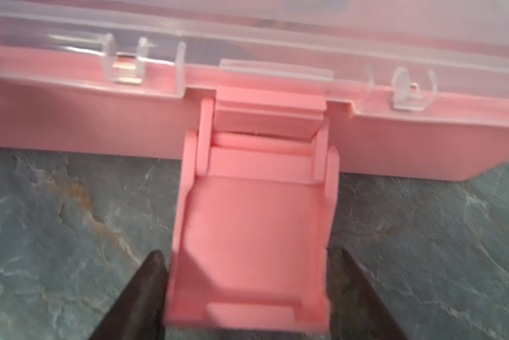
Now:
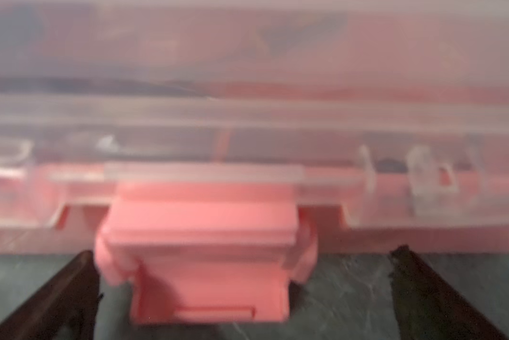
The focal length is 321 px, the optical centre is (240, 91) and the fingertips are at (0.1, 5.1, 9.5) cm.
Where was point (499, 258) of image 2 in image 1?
[449, 183]
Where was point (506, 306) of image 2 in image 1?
[449, 212]
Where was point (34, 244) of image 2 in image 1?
[123, 137]
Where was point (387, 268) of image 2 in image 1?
[367, 181]
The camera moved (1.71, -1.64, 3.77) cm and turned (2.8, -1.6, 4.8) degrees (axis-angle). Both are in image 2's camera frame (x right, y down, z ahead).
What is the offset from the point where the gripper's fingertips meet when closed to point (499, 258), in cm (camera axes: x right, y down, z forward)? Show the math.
Same point in image 1: (449, 183)
Lens distortion: small
With the camera's turn undone = (449, 183) rotated by (-2.8, 1.6, -4.8) degrees = (473, 183)
Disparity in y = 183 - 258 = -75 px
Pixels from centre = 183 - 91 = 92 px
Depth = (focal length * move down - pixels from centre * move ahead) / disparity = (321 * (-1.64) - 92 * 3.77) / (-75) = (-526.44 - 346.84) / (-75) = -873.28 / (-75) = 11.6 cm
Right of the camera: about 9.4 cm
Down from the camera: about 5.6 cm
Offset = (right, down, depth) - fingertips = (9.4, 5.6, 11.6) - (0.1, 5.1, 9.5) = (9.3, 0.5, 2.1) cm
Between the fingers? no
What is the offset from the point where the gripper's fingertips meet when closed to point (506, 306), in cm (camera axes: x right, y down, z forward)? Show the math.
Same point in image 1: (449, 212)
Lens distortion: small
With the camera's turn undone = (449, 212) rotated by (-2.8, 1.6, -4.8) degrees = (477, 214)
Disparity in y = 214 - 306 = -92 px
Pixels from centre = 214 - 91 = 123 px
Depth = (focal length * move down - pixels from centre * move ahead) / disparity = (321 * (-1.64) - 123 * 3.77) / (-92) = (-526.44 - 463.71) / (-92) = -990.15 / (-92) = 10.8 cm
Right of the camera: about 9.0 cm
Down from the camera: about 6.8 cm
Offset = (right, down, depth) - fingertips = (9.0, 6.8, 10.8) - (0.1, 5.1, 9.5) = (8.9, 1.7, 1.3) cm
Between the fingers? no
